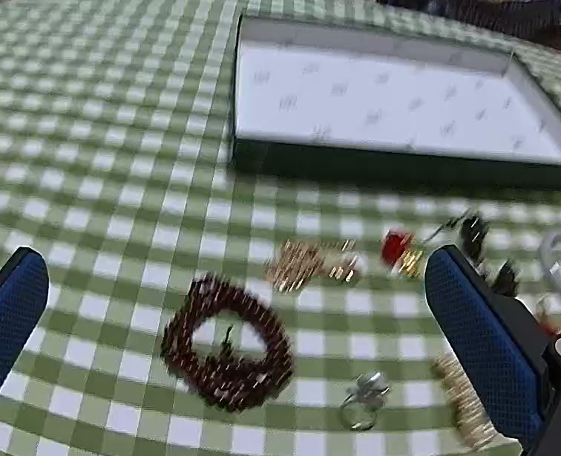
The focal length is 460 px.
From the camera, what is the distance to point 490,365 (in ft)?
0.28

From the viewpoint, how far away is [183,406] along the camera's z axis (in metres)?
0.21

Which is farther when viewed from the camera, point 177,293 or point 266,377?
point 177,293

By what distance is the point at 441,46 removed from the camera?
46.2 centimetres

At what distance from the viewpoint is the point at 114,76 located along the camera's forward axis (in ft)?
1.23

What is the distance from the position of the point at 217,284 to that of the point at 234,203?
0.07 metres

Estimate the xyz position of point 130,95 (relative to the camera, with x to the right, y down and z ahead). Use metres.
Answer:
(-0.127, -0.109, 0.360)

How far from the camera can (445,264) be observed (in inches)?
4.33

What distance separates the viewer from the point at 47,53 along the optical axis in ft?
1.27

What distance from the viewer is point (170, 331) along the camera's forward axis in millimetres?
229

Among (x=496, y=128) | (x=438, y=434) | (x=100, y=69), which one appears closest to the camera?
(x=438, y=434)

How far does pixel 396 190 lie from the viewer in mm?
331

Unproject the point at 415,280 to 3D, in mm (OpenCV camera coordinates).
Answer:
(84, 35, 278)

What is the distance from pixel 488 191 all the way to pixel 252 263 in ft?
0.67

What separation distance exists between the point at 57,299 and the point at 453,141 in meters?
0.33

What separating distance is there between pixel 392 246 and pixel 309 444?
0.433 ft

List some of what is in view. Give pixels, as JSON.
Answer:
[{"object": "dark red bead bracelet", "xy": [228, 344]}, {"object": "small silver ring", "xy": [362, 399]}]
